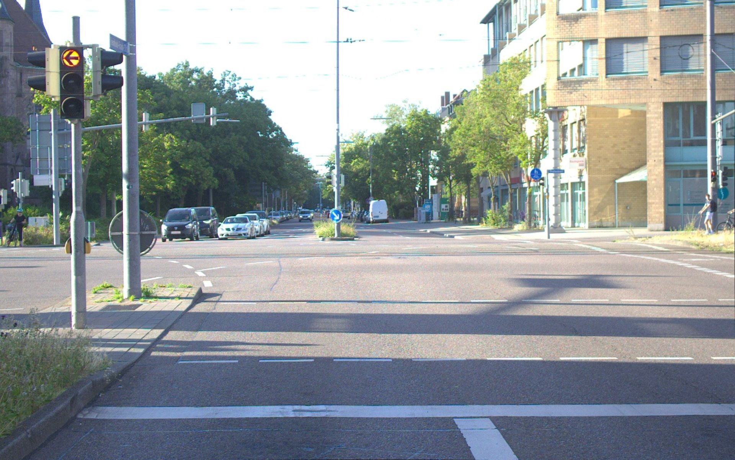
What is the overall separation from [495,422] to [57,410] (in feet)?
9.65

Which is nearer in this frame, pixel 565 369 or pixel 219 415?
pixel 219 415

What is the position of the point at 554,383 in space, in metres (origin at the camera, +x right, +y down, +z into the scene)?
(1.57, 1.30, 10.83)

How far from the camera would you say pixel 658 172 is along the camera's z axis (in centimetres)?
6974

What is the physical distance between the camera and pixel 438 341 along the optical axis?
13.8 m

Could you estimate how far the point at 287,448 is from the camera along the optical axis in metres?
8.12

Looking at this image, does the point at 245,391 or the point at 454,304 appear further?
the point at 454,304

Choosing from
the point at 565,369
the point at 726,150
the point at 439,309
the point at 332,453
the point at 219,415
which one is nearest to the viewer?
the point at 332,453

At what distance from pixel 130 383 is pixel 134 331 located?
12.3 feet

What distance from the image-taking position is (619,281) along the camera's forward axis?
22.0 m

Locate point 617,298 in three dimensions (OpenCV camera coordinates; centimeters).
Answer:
(365, 104, 1900)

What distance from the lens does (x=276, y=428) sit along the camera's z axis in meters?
8.76

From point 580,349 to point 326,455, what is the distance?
18.9ft

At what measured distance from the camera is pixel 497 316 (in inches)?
637

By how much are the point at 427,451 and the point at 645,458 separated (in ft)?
4.29

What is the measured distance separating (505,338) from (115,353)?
172 inches

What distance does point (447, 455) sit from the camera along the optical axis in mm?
7887

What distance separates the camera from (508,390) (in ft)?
34.0

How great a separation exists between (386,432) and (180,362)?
13.2ft

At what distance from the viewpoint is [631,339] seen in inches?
543

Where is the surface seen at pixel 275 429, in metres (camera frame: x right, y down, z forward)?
(-0.60, 1.35, 8.76)

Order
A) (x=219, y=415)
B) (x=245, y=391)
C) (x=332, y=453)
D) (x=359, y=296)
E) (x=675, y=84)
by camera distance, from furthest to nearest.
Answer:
(x=675, y=84)
(x=359, y=296)
(x=245, y=391)
(x=219, y=415)
(x=332, y=453)
